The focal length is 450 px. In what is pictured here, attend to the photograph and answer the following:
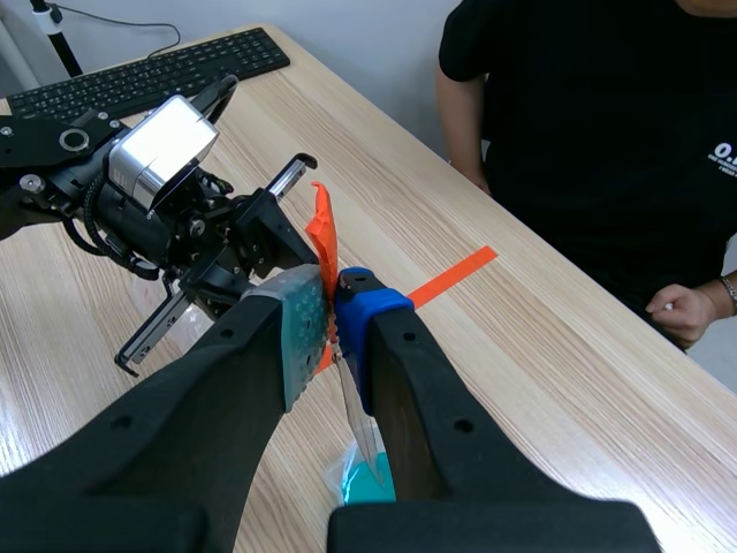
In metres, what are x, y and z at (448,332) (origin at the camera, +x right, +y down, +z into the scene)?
(0.078, 0.062, 0.481)

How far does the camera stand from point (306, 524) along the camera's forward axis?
1.219 ft

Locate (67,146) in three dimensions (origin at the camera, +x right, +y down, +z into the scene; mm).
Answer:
(-179, -74, 258)

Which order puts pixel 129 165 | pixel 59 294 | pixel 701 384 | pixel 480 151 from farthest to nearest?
pixel 480 151, pixel 59 294, pixel 701 384, pixel 129 165

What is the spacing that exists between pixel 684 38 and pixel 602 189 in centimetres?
18.8

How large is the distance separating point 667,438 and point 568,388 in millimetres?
97

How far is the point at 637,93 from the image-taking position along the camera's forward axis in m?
0.51

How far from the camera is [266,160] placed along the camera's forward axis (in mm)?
628

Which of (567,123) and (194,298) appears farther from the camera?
(567,123)

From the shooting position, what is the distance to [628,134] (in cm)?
54.1

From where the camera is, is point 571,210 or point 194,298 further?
point 571,210

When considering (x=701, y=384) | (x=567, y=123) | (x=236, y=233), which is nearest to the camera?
(x=236, y=233)

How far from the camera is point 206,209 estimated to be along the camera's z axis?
0.25m

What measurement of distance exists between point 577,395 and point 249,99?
622mm

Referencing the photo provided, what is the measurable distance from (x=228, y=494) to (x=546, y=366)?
1.416ft

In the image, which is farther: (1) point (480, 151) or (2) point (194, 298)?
(1) point (480, 151)

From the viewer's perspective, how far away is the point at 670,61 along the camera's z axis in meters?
0.48

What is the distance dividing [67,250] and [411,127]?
0.72 meters

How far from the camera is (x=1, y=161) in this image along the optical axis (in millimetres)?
250

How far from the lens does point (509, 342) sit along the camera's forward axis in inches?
18.75

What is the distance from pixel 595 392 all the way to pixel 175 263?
40.4 cm

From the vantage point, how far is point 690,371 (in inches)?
18.21

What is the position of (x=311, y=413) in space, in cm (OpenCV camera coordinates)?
(-6.1, 13.1, 42.6)
